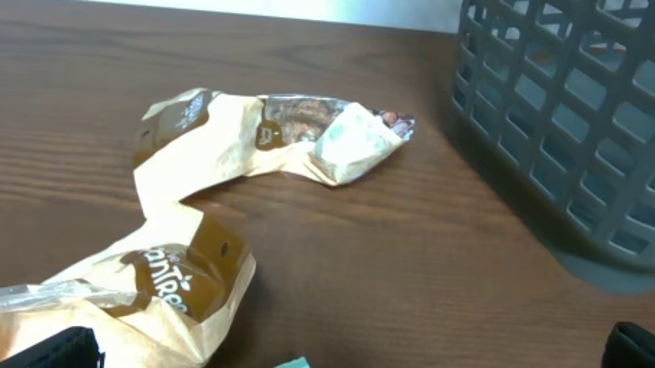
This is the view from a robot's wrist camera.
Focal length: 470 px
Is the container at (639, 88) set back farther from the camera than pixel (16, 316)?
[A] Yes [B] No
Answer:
[A] Yes
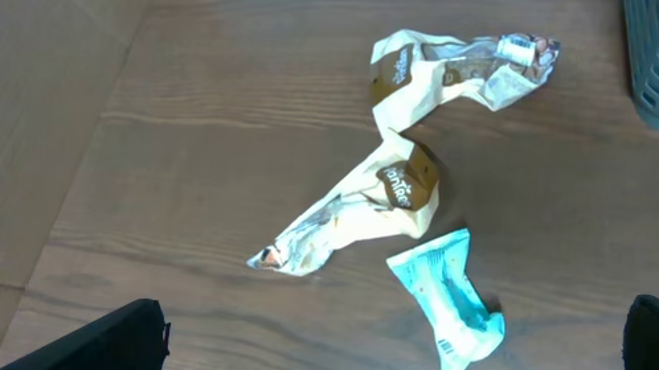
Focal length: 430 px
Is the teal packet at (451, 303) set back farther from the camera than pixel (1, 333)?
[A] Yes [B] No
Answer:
[B] No
